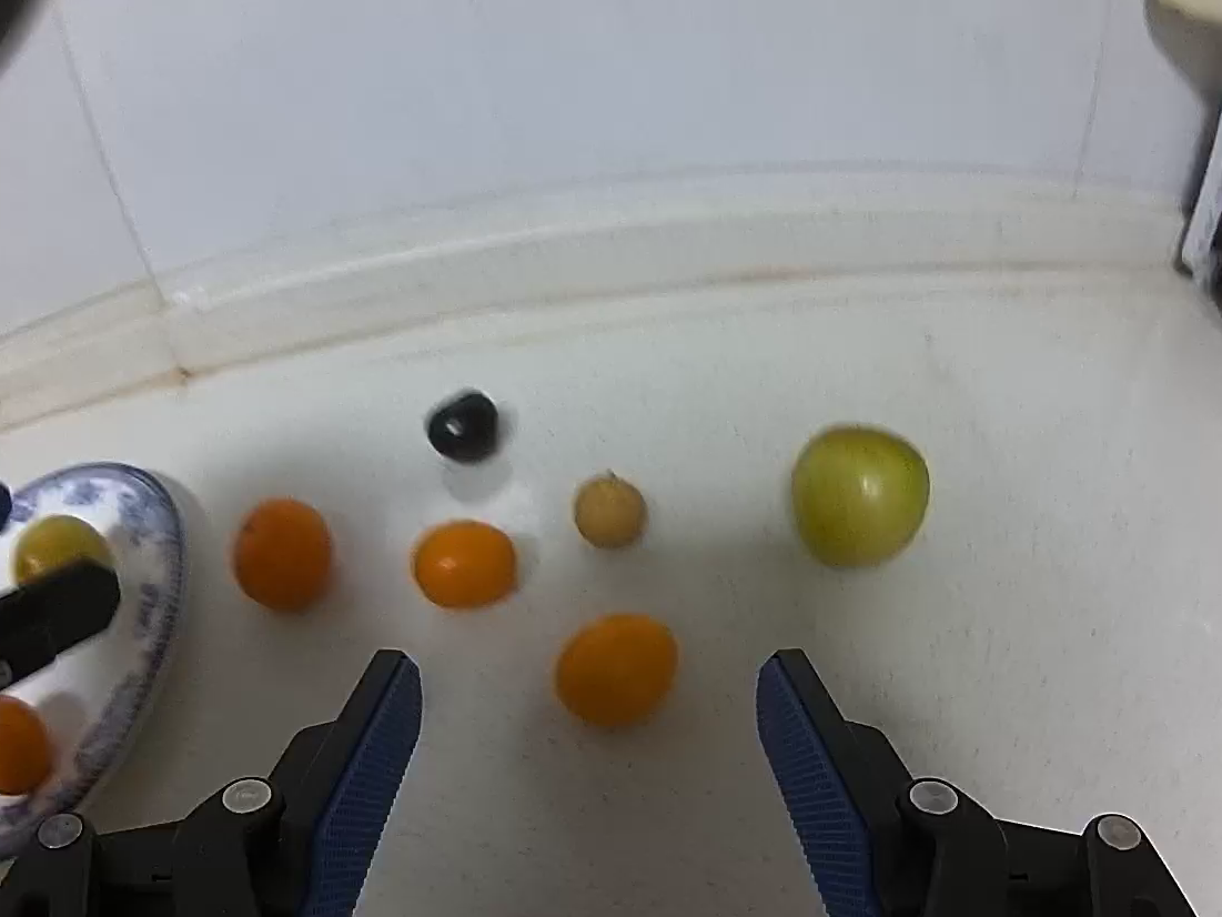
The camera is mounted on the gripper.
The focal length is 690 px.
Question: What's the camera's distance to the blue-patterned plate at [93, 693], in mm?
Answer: That's 207 mm.

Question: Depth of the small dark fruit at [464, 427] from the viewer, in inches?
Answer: That's 10.6 in.

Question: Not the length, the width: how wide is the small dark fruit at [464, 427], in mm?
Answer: About 30 mm.

